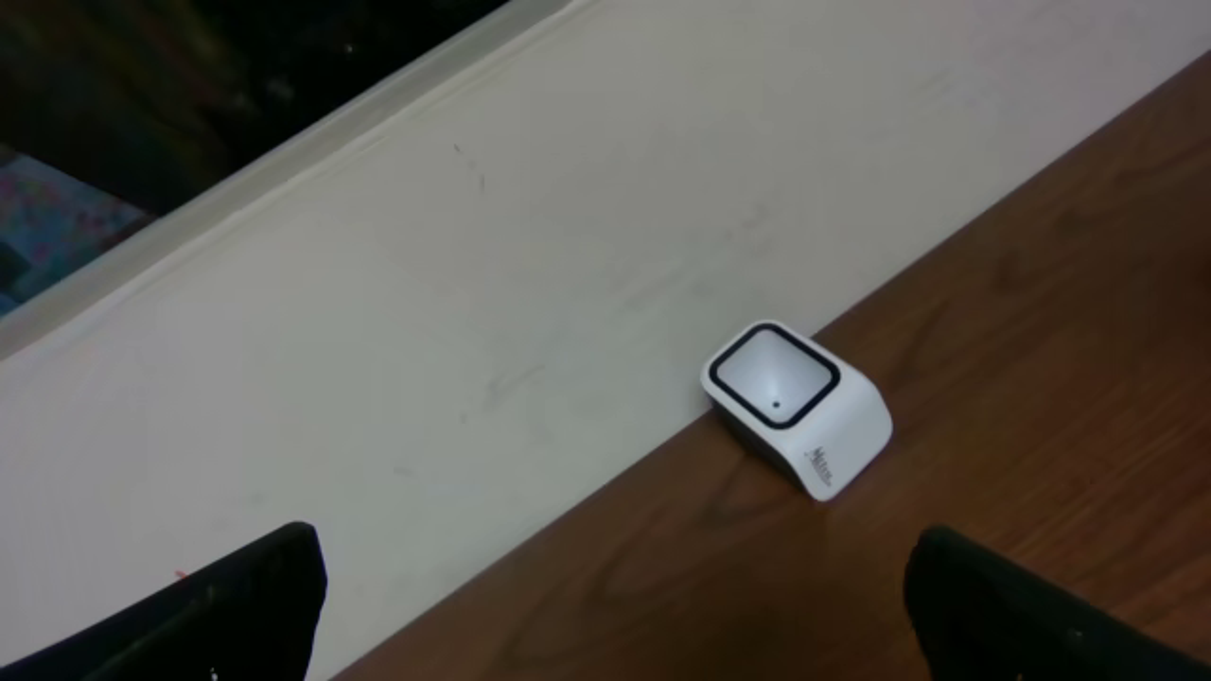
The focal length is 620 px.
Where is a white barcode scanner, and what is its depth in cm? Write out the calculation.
Location: (801, 405)
Endpoints: (735, 340), (862, 467)
Size in the image = √((862 − 735)² + (467 − 340)²) = 180 px
Real size ≈ 13.4 cm
Depth = focal length × real size / size in the image = 620 × 13.4 / 180 = 46.2 cm
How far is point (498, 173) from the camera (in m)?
0.44
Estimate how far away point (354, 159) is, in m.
0.40
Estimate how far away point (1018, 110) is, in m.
0.59
